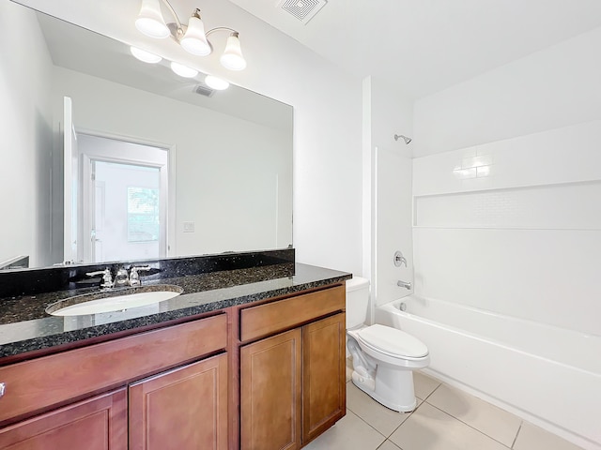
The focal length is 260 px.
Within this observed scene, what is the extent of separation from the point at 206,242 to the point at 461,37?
7.43 feet

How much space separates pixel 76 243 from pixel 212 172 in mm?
741

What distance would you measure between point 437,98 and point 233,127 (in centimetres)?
216

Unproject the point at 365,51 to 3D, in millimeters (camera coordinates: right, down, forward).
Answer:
(507, -1352, 2008)

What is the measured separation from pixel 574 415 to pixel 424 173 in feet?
6.52

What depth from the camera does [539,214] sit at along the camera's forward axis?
2.01 meters

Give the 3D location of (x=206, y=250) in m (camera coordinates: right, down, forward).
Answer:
(-0.55, 0.15, 1.50)

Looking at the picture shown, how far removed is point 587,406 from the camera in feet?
4.45

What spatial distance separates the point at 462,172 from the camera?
2365 mm

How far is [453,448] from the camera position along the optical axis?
137cm

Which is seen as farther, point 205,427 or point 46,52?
point 46,52

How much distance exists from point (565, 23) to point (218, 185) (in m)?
2.54

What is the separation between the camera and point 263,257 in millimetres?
1729

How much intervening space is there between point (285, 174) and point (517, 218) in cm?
193

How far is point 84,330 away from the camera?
675mm

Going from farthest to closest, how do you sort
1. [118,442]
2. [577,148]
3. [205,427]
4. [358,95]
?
1. [358,95]
2. [577,148]
3. [205,427]
4. [118,442]

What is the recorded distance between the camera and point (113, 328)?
0.72m

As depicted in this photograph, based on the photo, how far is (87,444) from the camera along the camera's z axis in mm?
704

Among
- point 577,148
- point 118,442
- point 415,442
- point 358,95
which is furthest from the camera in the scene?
point 358,95

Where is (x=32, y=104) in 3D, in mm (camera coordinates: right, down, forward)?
(-1103, -497, 1064)

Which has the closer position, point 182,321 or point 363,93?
point 182,321

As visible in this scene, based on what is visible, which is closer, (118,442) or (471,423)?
(118,442)

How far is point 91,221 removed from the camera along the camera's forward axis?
1186 mm
